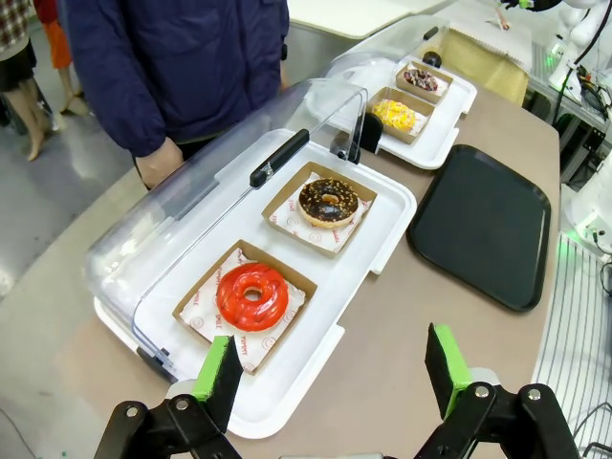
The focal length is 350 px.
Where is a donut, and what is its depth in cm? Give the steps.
Position in the image: (250, 315)
Opposite edges: (221, 313), (285, 281)
Apparent span = √((285 − 221)² + (313 − 281)²) = 72 px
Actual span ≈ 9.1 cm
Depth = focal length × actual span ÷ apparent span = 350 × 9.1 ÷ 72 = 44.2 cm
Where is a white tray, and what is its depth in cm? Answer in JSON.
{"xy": [269, 396], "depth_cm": 38.1}
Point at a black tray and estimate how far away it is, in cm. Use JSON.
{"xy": [481, 224], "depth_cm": 58.1}
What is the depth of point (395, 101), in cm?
72.0
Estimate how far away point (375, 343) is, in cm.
44.0
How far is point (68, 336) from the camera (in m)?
1.19
